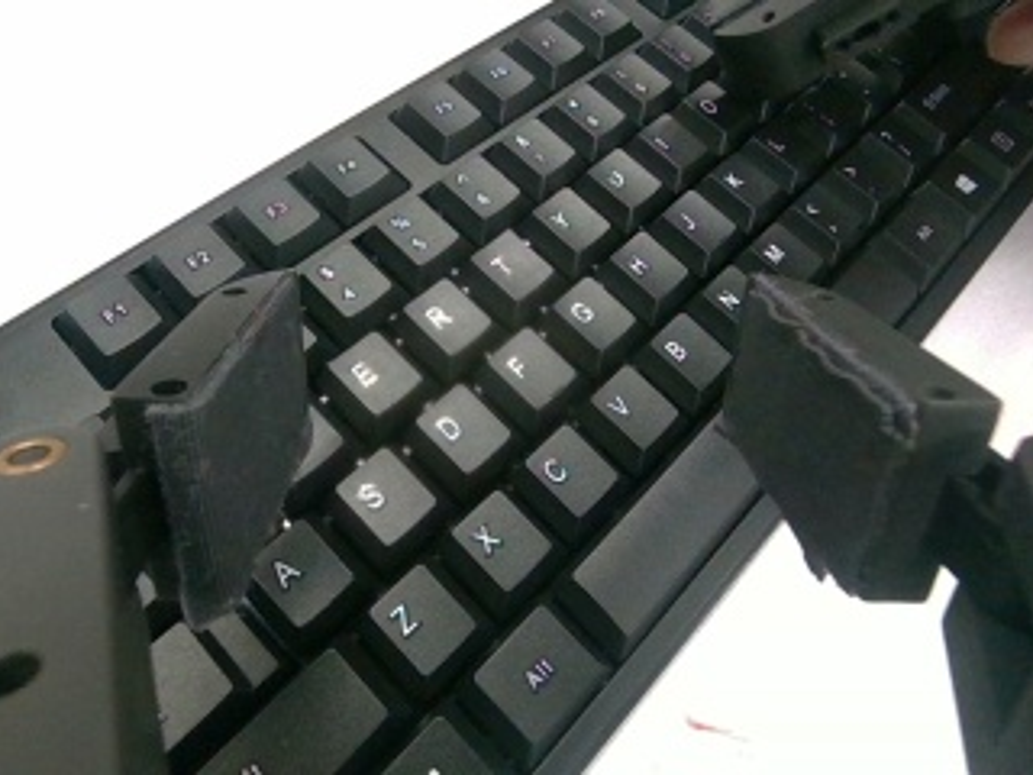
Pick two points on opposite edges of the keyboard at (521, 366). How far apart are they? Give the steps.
Actual size ≈ 13.0 cm
Endpoints: (370, 110), (683, 638)
Size in the image = √((683 - 370)² + (638 - 110)²) = 614 px
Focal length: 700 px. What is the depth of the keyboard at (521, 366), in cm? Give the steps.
Depth = focal length × actual size / size in the image = 700 × 13.0 / 614 = 14.8 cm
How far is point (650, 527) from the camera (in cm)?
12.7
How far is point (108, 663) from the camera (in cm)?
5.1
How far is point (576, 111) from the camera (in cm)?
16.6
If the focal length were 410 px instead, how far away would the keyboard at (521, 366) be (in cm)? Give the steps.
Depth = focal length × actual size / size in the image = 410 × 13.0 / 614 = 8.7 cm
